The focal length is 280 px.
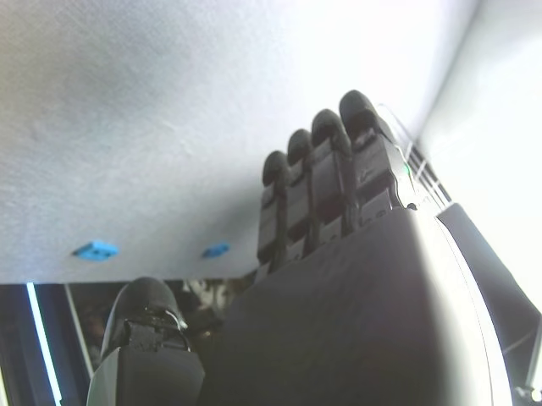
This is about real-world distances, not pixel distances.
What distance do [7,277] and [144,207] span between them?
16.2 cm

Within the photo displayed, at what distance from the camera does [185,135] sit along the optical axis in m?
0.25

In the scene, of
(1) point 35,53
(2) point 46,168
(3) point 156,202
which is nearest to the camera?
(1) point 35,53

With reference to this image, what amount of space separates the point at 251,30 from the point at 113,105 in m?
0.11

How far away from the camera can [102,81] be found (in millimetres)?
173

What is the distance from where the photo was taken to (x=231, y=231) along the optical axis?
20.82 inches

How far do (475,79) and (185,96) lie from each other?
0.39 meters

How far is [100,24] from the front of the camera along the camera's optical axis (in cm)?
14.7

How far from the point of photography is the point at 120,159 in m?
0.24

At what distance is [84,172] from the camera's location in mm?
228

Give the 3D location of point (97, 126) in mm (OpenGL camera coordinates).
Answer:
(-137, 64, -198)

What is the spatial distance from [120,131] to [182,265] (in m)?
0.39

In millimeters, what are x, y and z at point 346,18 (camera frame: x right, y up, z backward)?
(48, 166, -232)

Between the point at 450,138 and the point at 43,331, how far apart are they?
81.7 cm

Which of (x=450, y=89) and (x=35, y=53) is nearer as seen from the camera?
(x=35, y=53)

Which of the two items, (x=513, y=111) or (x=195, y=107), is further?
(x=513, y=111)

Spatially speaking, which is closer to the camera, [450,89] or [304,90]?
[304,90]

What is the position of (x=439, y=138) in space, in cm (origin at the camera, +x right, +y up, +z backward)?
(27.8, 14.5, -51.9)

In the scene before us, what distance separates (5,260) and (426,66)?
53.0 centimetres

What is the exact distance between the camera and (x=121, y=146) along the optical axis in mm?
225

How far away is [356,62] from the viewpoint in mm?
286

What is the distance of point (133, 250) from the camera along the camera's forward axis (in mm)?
393

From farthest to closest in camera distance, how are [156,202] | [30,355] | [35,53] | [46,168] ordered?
1. [30,355]
2. [156,202]
3. [46,168]
4. [35,53]
